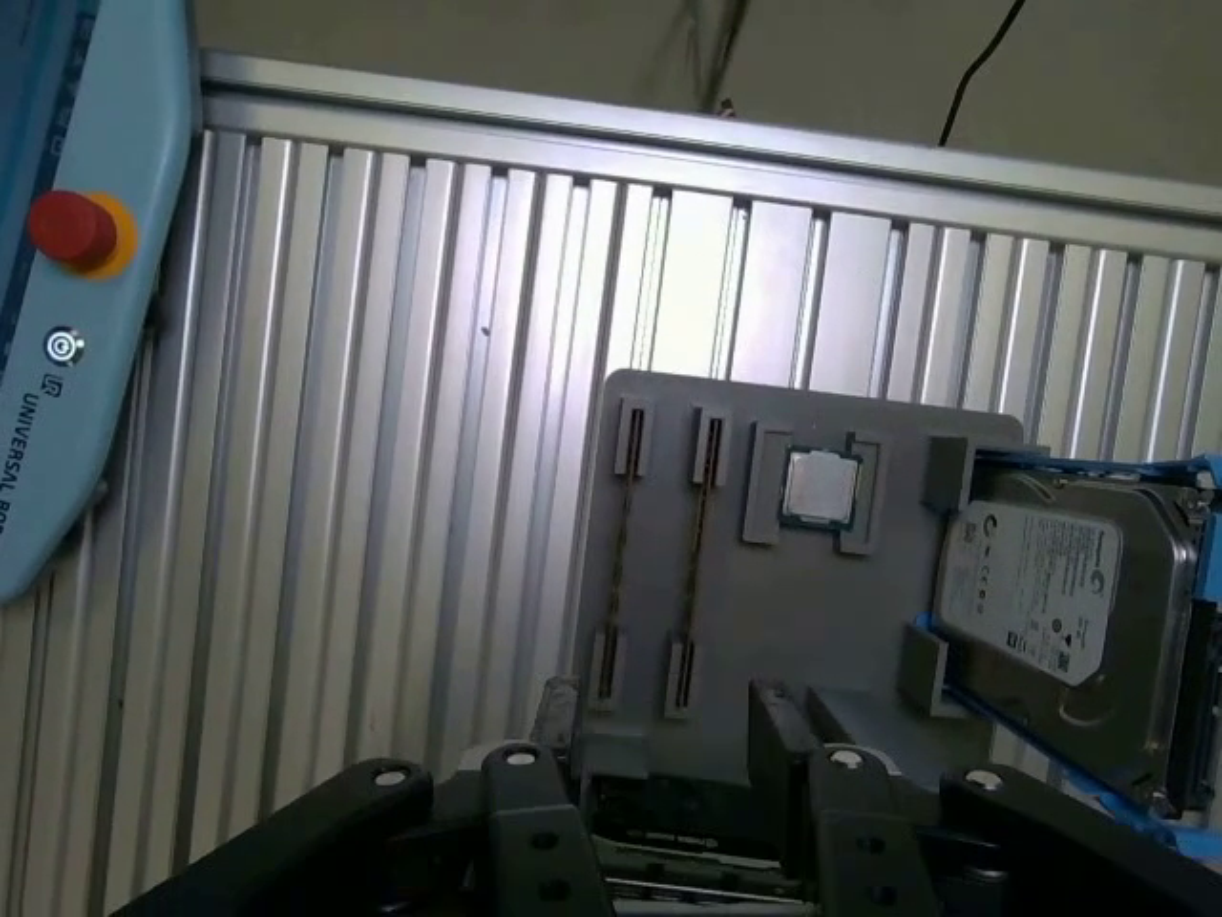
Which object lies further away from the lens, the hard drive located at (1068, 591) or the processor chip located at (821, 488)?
The processor chip

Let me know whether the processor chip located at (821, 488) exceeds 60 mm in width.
No

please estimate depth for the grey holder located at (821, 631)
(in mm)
369 mm

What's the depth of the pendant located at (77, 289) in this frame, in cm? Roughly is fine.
32 cm

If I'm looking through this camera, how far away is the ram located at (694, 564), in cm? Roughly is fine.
36 cm

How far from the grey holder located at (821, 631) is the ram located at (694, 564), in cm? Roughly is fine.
7 cm

